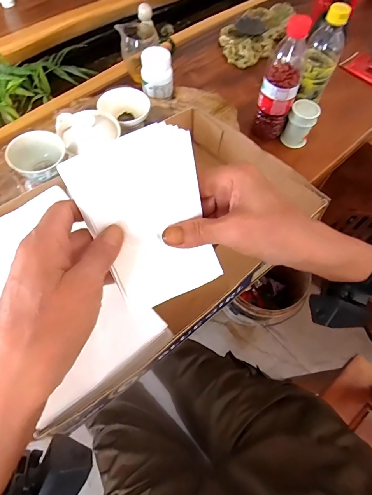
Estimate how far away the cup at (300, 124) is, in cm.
59.2
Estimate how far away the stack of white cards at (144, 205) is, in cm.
25.5
